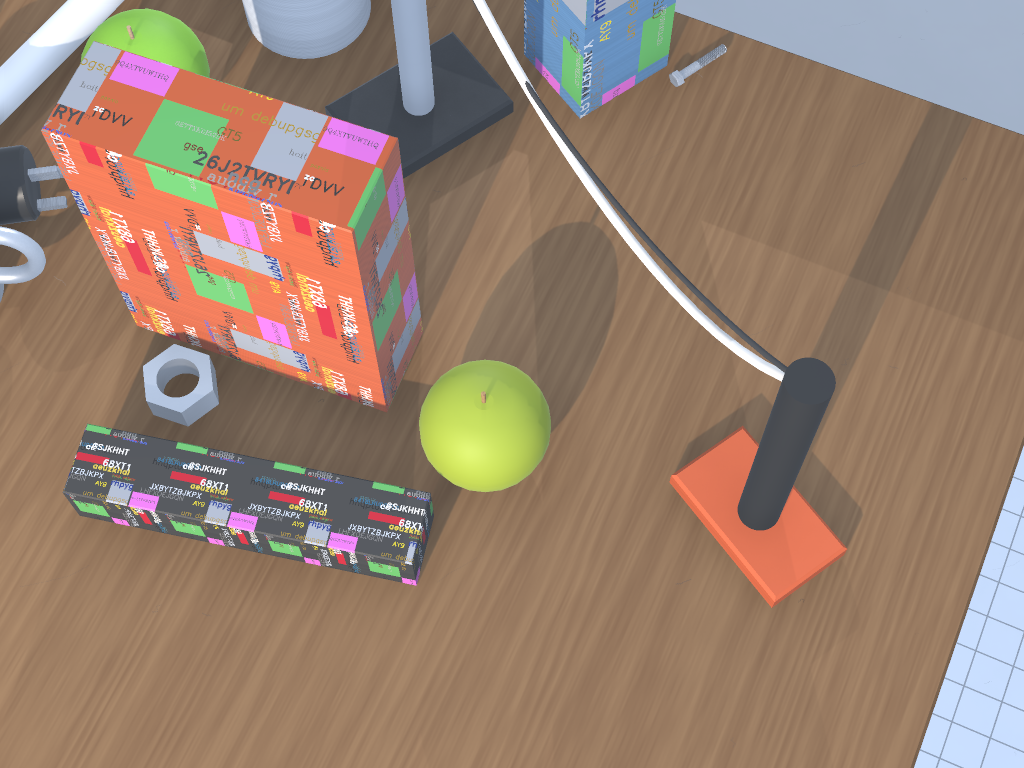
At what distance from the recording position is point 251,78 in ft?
3.37

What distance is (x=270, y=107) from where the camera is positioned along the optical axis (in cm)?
76.6

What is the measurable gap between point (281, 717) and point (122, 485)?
0.15 m

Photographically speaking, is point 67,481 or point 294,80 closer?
point 67,481

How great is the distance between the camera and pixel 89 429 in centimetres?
88.3

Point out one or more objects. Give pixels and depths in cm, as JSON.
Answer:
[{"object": "nut", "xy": [171, 368], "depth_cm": 92.9}, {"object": "bolt", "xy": [696, 65], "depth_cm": 101.9}]

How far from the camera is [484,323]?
952 mm

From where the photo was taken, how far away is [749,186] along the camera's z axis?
99.0 cm

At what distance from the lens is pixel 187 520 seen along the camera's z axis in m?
0.86

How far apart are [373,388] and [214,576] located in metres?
0.14

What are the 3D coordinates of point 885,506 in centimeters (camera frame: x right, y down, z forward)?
(21.2, 6.9, 90.2)

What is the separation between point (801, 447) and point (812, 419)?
35 mm

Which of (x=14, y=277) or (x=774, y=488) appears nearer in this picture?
(x=774, y=488)

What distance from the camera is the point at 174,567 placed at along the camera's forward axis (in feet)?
2.92

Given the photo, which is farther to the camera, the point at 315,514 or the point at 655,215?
the point at 655,215

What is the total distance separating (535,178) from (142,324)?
25.6cm

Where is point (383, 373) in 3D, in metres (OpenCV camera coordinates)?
(-0.072, -0.006, 0.887)

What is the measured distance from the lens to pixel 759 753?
2.771ft
